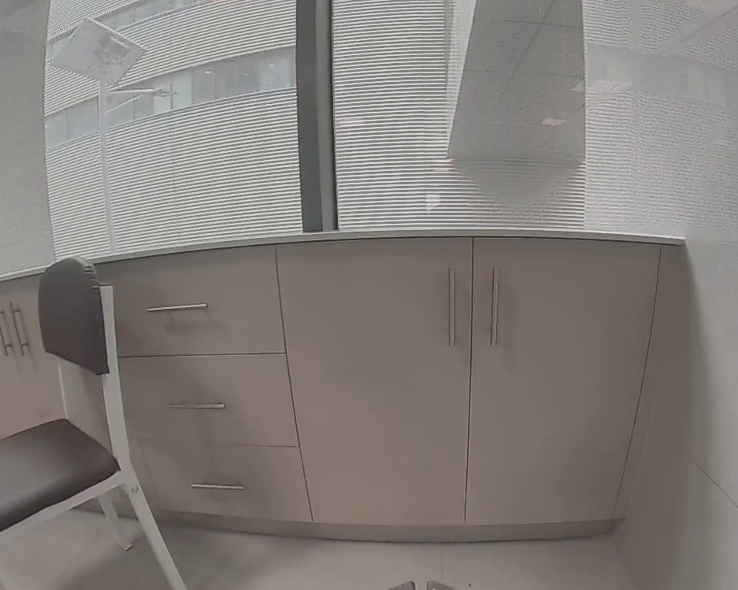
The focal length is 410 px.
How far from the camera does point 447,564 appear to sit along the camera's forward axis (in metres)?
0.855

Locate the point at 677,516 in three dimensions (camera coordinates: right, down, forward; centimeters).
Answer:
(59.9, 40.8, 57.6)

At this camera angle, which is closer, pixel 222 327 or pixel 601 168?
pixel 222 327

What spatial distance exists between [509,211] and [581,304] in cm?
57.9

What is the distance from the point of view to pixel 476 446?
81.0 cm

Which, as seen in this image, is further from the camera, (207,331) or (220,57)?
(220,57)

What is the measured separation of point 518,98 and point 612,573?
1369mm

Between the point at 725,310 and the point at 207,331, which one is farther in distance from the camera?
the point at 207,331

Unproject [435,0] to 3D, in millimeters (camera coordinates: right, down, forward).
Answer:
(185, -928, 1151)

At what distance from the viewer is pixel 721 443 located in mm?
492

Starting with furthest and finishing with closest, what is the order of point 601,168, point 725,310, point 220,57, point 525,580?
point 220,57
point 601,168
point 525,580
point 725,310

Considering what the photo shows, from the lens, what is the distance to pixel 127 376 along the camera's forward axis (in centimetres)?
90.8

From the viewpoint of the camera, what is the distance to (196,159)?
4.486 ft

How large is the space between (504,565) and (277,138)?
1.411 metres

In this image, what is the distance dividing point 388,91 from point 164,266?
833mm

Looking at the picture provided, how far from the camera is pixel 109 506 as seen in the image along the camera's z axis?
93.5 centimetres

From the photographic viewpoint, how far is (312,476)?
0.884 meters

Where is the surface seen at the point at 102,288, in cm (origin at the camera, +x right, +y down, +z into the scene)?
(-46.5, -2.6, 65.6)

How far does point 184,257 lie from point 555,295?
2.449ft

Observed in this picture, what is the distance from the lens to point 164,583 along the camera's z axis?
825 mm

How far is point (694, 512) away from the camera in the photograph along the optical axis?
527 millimetres

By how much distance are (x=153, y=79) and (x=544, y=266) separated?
1472 millimetres

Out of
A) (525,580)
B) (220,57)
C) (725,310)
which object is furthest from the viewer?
(220,57)
